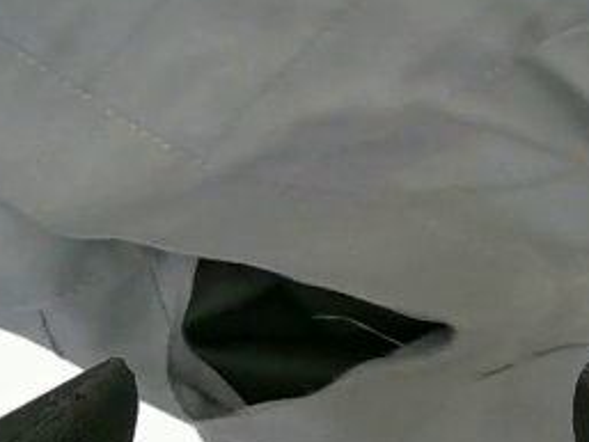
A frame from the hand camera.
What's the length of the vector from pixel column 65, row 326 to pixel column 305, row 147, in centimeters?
The Euclidean distance from pixel column 65, row 326 to pixel column 305, row 147 measures 9.7 centimeters.
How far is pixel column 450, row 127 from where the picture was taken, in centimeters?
From the lens, pixel column 450, row 127 is about 27.1 centimeters away.
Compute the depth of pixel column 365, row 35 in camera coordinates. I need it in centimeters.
The range from the camera to pixel column 365, row 35 is 27.5 centimeters.
